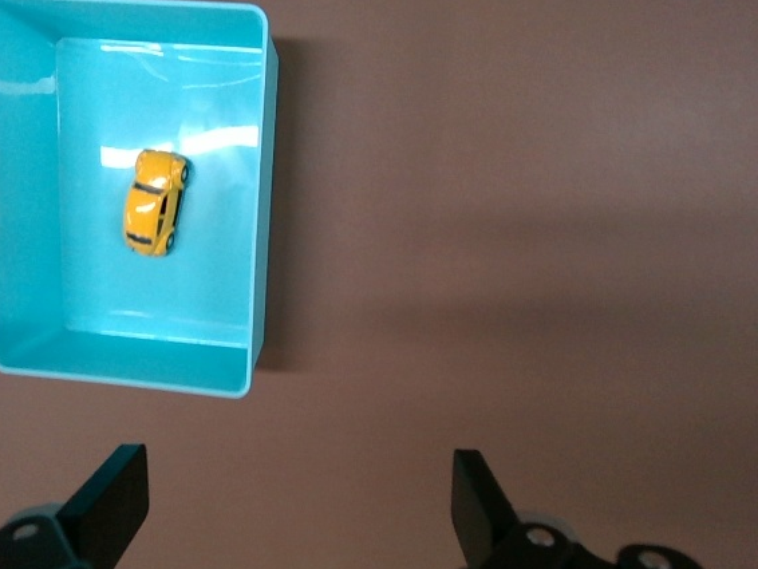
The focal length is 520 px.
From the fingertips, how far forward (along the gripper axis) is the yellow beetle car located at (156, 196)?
34.2 cm along the approach axis.
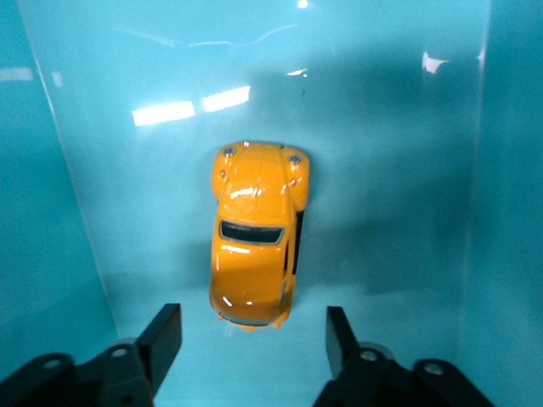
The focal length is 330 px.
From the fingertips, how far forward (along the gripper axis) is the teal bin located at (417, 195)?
1.4 cm along the approach axis.
